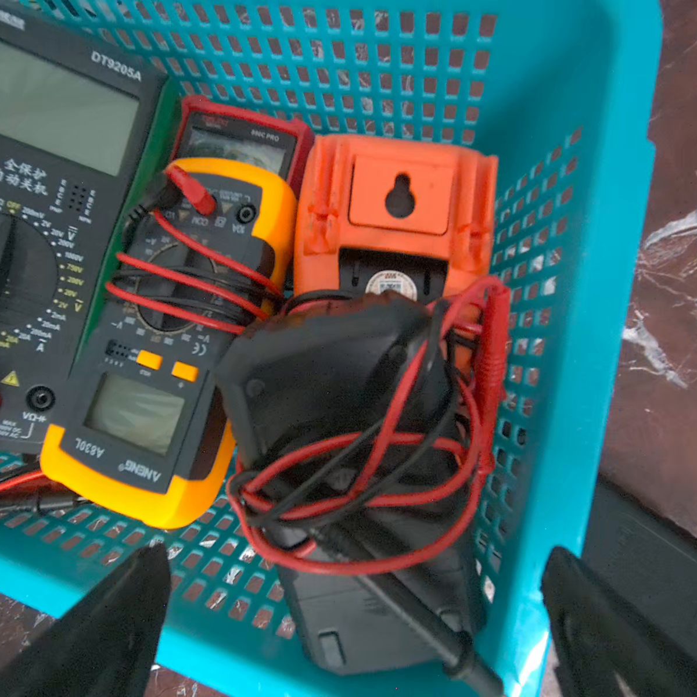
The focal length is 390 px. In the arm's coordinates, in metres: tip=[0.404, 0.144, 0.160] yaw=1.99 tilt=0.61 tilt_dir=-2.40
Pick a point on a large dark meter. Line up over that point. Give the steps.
Large dark meter: at (46, 122)
Spot straight below the gripper: (364, 540)
Offset right in the picture: about -0.137 m
Offset up in the picture: about 0.144 m
Picture right, in the arm's axes = (cos(yaw), sin(yaw)) = (cos(1.99), sin(1.99)) = (-0.407, 0.913)
Picture up, in the arm's axes = (-sin(yaw), cos(yaw)) = (-0.913, -0.407)
Move = offset right * picture right + offset up * picture up = -0.137 * (-0.407, 0.913) + 0.144 * (-0.913, -0.407) = (-0.076, -0.184) m
Target = tip + move = (0.404, 0.144) + (-0.076, -0.184) = (0.328, -0.040) m
Distance to move = sqrt((-0.076)^2 + (-0.184)^2) = 0.199 m
Lined up before moving (within 0.02 m)? 0.199 >= 0.02, so no
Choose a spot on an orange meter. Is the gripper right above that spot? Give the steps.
Orange meter: at (395, 214)
Spot straight below the gripper: (364, 540)
Offset right in the picture: about 0.006 m
Offset up in the picture: about 0.105 m
Picture right, in the arm's axes = (cos(yaw), sin(yaw)) = (cos(1.99), sin(1.99)) = (-0.407, 0.913)
Picture up, in the arm's axes = (-sin(yaw), cos(yaw)) = (-0.913, -0.407)
Move = offset right * picture right + offset up * picture up = 0.006 * (-0.407, 0.913) + 0.105 * (-0.913, -0.407) = (-0.098, -0.037) m
Target = tip + move = (0.404, 0.144) + (-0.098, -0.037) = (0.306, 0.107) m
Distance to move = sqrt((-0.098)^2 + (-0.037)^2) = 0.105 m
Lined up (within 0.02 m)? 0.105 >= 0.02, so no
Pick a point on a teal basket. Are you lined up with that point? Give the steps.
Teal basket: at (523, 81)
Spot straight below the gripper: (364, 540)
Offset right in the picture: about 0.059 m
Offset up in the picture: about 0.163 m
Picture right, in the arm's axes = (cos(yaw), sin(yaw)) = (cos(1.99), sin(1.99)) = (-0.407, 0.913)
Picture up, in the arm's axes = (-sin(yaw), cos(yaw)) = (-0.913, -0.407)
Move = offset right * picture right + offset up * picture up = 0.059 * (-0.407, 0.913) + 0.163 * (-0.913, -0.407) = (-0.173, -0.012) m
Target = tip + move = (0.404, 0.144) + (-0.173, -0.012) = (0.231, 0.132) m
Distance to move = sqrt((-0.173)^2 + (-0.012)^2) = 0.173 m
Lined up (within 0.02 m)? 0.173 >= 0.02, so no
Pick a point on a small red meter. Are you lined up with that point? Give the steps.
Small red meter: at (225, 132)
Spot straight below the gripper: (364, 540)
Offset right in the picture: about -0.089 m
Offset up in the picture: about 0.170 m
Picture right, in the arm's axes = (cos(yaw), sin(yaw)) = (cos(1.99), sin(1.99)) = (-0.407, 0.913)
Picture up, in the arm's axes = (-sin(yaw), cos(yaw)) = (-0.913, -0.407)
Move = offset right * picture right + offset up * picture up = -0.089 * (-0.407, 0.913) + 0.170 * (-0.913, -0.407) = (-0.119, -0.150) m
Target = tip + move = (0.404, 0.144) + (-0.119, -0.150) = (0.285, -0.006) m
Distance to move = sqrt((-0.119)^2 + (-0.150)^2) = 0.191 m
Lined up (within 0.02 m)? 0.191 >= 0.02, so no
